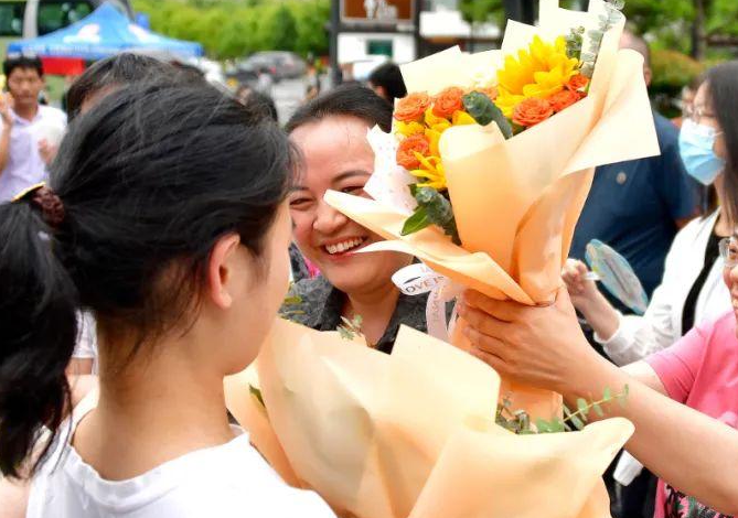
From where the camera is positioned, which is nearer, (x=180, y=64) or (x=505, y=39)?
(x=505, y=39)

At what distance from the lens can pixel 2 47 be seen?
22359 mm

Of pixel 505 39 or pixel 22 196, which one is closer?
pixel 22 196

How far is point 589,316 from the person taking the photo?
317 cm

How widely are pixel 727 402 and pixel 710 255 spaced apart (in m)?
1.60

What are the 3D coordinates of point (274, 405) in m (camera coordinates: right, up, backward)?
(-0.12, -0.18, -1.61)

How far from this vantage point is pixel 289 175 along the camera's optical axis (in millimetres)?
1546

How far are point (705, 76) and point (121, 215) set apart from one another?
3041mm

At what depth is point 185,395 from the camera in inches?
57.8

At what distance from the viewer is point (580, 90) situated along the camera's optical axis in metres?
1.80

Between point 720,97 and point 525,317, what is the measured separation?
2.28 metres

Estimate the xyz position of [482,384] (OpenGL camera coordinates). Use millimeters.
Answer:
(136, -150, -1548)

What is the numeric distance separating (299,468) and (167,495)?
25 cm

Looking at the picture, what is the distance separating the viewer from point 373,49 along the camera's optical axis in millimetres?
50995

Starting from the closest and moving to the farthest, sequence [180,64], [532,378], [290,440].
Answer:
[290,440], [532,378], [180,64]

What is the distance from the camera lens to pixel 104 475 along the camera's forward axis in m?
1.48

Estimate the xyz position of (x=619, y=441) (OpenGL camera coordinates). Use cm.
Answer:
(30, -22, -154)

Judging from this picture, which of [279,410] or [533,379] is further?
[533,379]

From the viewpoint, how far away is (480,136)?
5.68ft

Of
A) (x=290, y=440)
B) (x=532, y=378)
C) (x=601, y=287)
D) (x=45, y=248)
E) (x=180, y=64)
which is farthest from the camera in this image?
(x=601, y=287)

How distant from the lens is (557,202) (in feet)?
5.82

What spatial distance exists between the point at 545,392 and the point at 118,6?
24.9 metres

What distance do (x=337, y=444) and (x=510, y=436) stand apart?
212 millimetres
